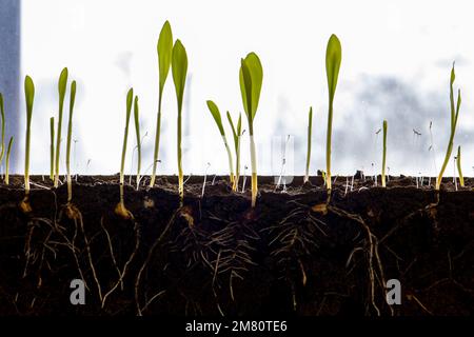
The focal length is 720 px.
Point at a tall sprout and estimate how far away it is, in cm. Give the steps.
Pixel: (162, 72)
Edge pixels: (152, 185), (166, 21)
Apparent size = √((166 − 152)² + (185 − 21)²) = 165 px
Physical size ≈ 10.5 cm
Depth = focal length × physical size ÷ apparent size = 720 × 10.5 ÷ 165 = 45.8 cm
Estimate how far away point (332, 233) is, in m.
0.425
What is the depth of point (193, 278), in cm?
42.9
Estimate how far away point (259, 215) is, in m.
0.426
